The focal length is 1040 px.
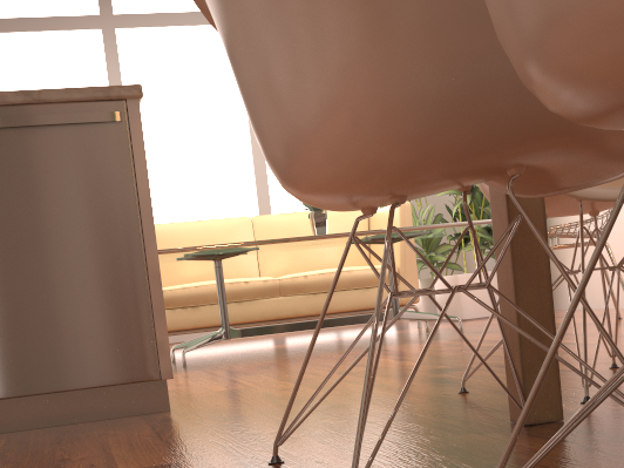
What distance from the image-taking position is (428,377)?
3.08 meters

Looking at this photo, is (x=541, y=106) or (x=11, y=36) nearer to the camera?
(x=541, y=106)

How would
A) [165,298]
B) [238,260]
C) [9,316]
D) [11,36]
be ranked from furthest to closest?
[11,36]
[238,260]
[165,298]
[9,316]

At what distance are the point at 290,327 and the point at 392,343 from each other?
0.59 m

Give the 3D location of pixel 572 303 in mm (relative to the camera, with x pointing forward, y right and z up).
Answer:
(1050, 266, -70)

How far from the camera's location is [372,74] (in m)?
1.38

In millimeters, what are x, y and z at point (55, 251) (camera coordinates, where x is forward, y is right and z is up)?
(2833, -688, -51)

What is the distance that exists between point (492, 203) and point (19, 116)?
56.2 inches

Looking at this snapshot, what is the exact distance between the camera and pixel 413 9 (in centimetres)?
135

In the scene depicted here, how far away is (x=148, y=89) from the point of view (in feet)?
26.5

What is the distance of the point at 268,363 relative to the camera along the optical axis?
15.1 feet

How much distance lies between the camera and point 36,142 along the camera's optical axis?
2.85 metres

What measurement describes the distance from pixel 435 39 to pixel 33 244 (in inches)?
68.4

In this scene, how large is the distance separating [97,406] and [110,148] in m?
0.70

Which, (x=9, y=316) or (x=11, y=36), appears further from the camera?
(x=11, y=36)

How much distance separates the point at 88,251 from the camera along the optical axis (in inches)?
112

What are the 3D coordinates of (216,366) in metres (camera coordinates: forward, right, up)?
(4.75, -0.44, -0.61)

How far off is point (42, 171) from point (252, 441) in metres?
1.13

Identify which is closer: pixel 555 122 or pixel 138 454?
pixel 555 122

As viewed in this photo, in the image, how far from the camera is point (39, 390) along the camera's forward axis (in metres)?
2.79

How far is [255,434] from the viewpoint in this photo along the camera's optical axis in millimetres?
2180

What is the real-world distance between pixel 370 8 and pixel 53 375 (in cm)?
177

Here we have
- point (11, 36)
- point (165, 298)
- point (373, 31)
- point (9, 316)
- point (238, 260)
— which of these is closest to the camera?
point (373, 31)
